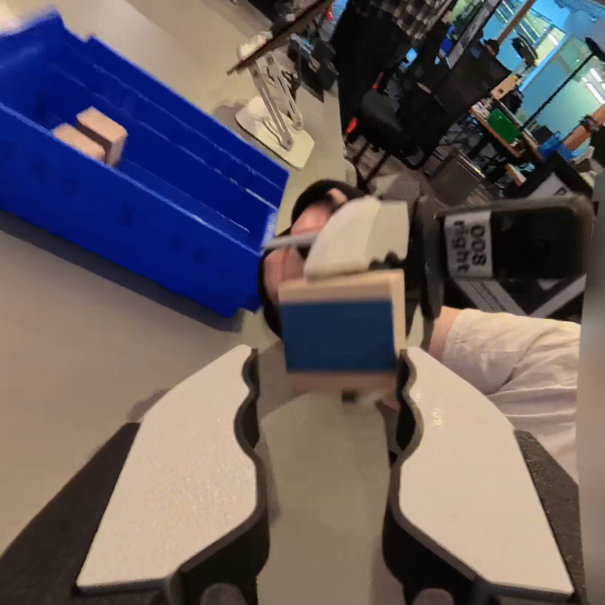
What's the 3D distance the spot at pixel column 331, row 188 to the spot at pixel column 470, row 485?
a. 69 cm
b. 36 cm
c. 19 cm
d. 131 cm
c

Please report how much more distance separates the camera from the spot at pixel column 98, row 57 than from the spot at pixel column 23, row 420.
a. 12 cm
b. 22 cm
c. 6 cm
b

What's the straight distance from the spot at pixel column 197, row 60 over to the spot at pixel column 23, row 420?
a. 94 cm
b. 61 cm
a

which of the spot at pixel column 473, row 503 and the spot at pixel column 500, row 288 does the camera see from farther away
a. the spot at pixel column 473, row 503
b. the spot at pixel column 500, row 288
b

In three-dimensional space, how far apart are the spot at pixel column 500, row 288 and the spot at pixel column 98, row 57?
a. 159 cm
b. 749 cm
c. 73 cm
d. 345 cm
c

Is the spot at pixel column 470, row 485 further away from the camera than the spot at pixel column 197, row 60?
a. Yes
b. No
b

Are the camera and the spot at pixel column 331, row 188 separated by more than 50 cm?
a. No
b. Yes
a

